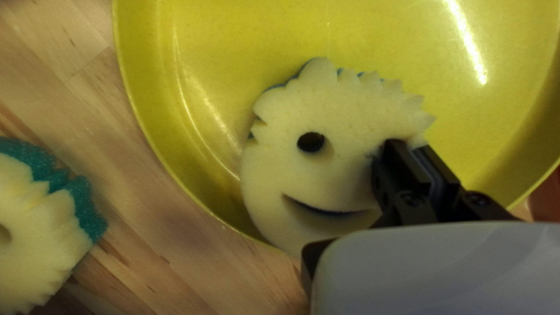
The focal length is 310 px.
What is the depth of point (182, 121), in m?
0.177
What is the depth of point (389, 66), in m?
0.175
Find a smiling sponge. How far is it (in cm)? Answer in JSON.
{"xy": [329, 115], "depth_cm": 14.3}
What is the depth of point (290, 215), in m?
0.166
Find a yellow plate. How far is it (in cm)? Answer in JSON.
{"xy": [207, 50], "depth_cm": 16.8}
